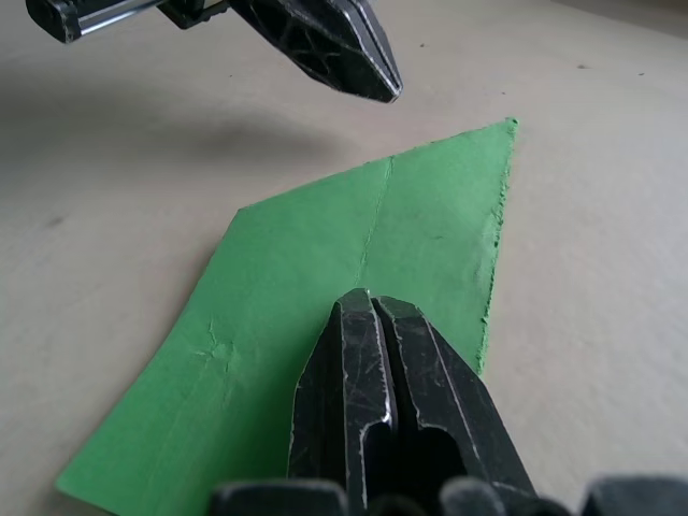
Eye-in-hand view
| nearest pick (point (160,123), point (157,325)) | Point (157,325) |
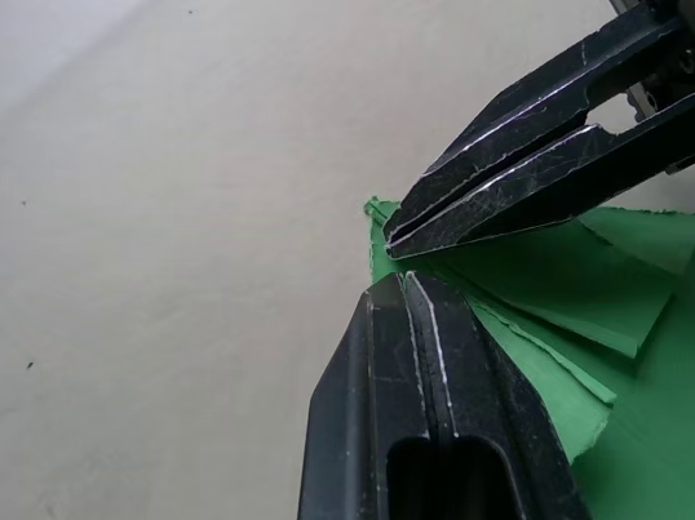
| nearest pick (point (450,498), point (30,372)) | Point (450,498) |
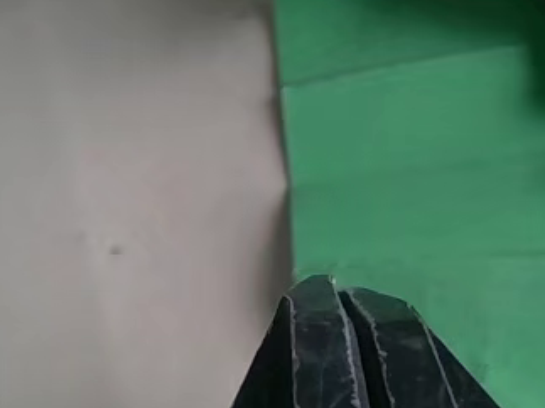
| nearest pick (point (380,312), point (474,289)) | Point (380,312) |
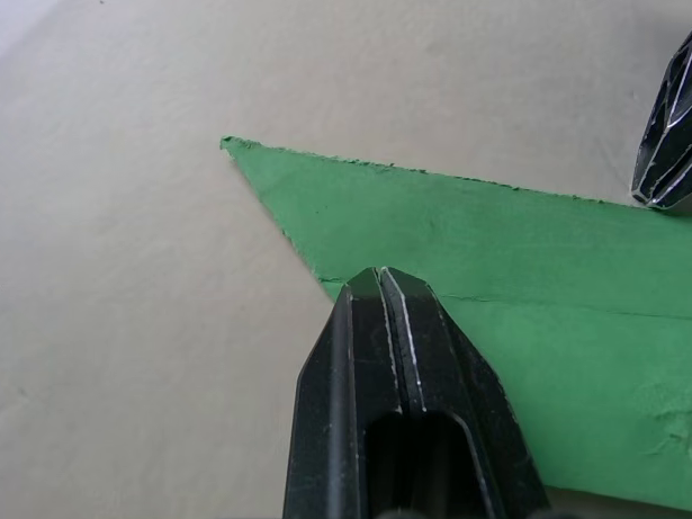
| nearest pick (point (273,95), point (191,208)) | Point (191,208) |
